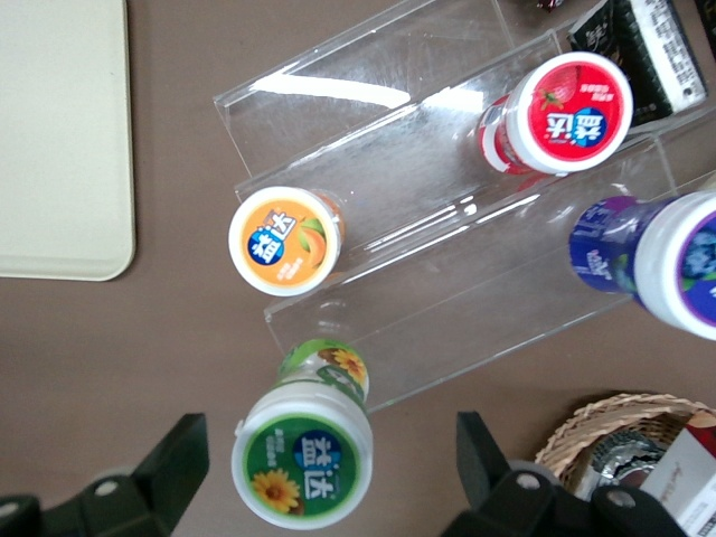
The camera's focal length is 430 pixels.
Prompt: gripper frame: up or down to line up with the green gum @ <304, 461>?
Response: down

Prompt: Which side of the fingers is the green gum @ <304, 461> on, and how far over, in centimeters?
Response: 1.2 left

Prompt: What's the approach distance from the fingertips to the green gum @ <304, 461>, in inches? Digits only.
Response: 0.2

